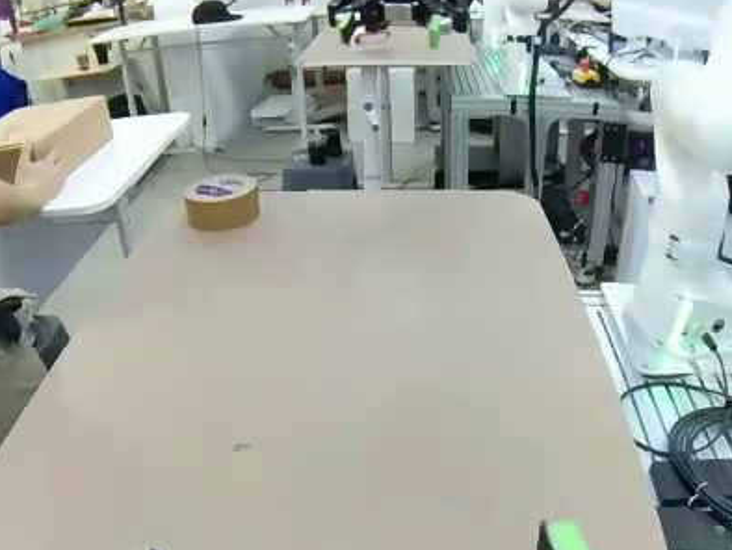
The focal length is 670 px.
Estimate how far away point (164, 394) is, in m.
0.670
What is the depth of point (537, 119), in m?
2.100
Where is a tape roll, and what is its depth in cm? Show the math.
Pixel: (222, 201)
Edge pixels: (184, 202), (259, 202)
Size in pixels = 259 - 184 = 75 px
Actual size ≈ 11.0 cm
Distance from the camera = focal length * actual size / size in pixels = 670 * 11.0 / 75 = 98.3 cm
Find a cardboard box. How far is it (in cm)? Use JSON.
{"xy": [52, 132], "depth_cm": 123.3}
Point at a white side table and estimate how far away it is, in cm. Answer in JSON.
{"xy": [116, 171], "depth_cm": 129.2}
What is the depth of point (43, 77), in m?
3.924
